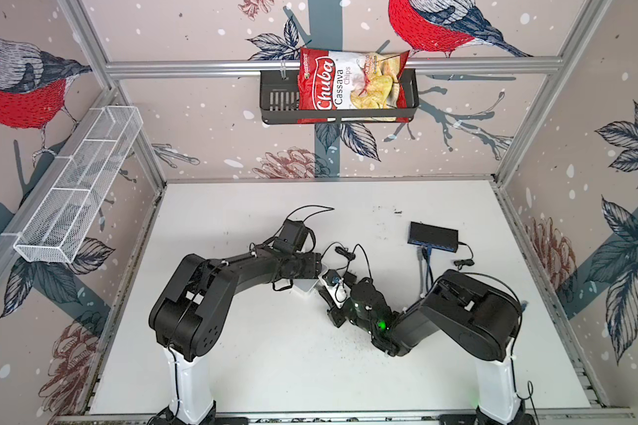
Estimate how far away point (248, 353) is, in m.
0.863
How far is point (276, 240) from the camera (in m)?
0.805
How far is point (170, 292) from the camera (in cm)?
53.1
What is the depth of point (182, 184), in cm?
127.4
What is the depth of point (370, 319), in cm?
75.5
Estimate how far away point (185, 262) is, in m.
0.550
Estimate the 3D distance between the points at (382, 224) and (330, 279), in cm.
36.1
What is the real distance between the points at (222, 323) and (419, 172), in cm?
96.0
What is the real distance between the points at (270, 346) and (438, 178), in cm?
83.1
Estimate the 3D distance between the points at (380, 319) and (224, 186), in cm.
72.9
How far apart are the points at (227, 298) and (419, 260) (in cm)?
66.0
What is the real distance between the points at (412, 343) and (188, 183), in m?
0.923
